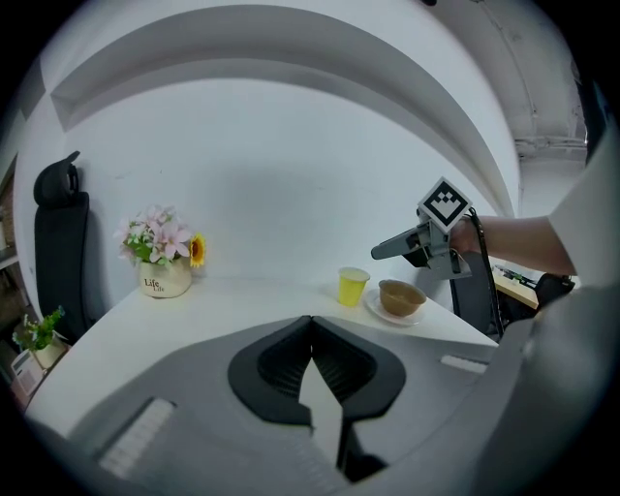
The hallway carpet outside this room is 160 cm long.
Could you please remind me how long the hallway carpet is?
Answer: 160 cm
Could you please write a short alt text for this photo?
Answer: A wide-angle view from a gripper facing a white table with flowers and tableware on it.
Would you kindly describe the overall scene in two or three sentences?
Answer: A fisheye camera looks past a gripper's black jaws at a white table against a pale wall. On the table are a pot of pink flowers with a sunflower, a yellow cup, and a brown bowl on a white plate. On the right, a person's arm holds another gripper device with a black-and-white square marker, and a black chair stands on the left.
What depth does the camera see the small white plate at column 372, row 306 at? Answer in a sentence.
Answer: In camera coordinates, the small white plate at column 372, row 306 has a depth of 31.1 cm.
The yellow cup at column 352, row 287 is how far from the camera? Answer in a sentence.
Answer: The camera sees the yellow cup at column 352, row 287 at a depth of 30.8 cm.
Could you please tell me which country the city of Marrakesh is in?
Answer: Morocco
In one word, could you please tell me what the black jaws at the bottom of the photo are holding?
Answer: Nothing
How far from the camera would you say pixel column 246, row 131 is? Tell me briefly.
Answer: The depth of pixel column 246, row 131 is 29.5 cm.
